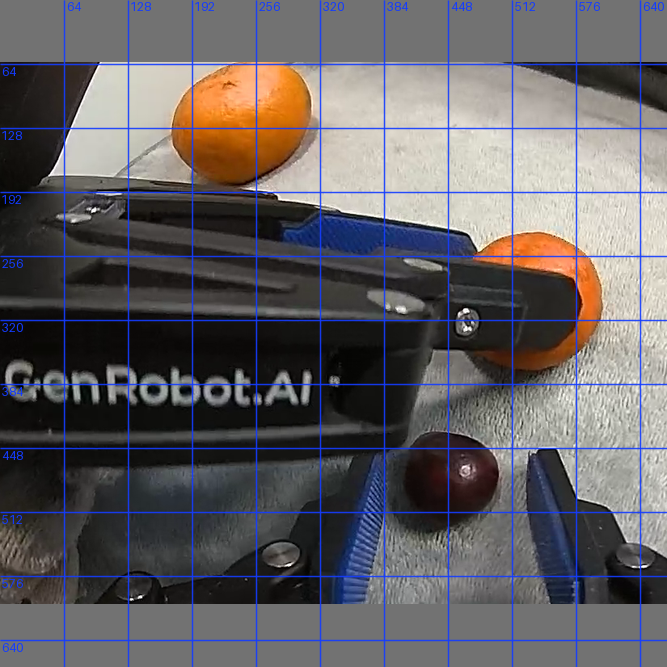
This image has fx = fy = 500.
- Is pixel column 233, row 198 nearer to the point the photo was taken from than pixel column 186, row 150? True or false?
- true
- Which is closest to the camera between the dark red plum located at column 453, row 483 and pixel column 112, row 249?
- Pixel column 112, row 249 is closest.
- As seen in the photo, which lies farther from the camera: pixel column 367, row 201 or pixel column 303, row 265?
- The more distant is pixel column 367, row 201.
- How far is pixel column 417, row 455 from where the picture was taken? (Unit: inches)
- Its depth is about 4.6in.
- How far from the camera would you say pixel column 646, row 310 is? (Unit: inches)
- Somewhere near 5.1in.
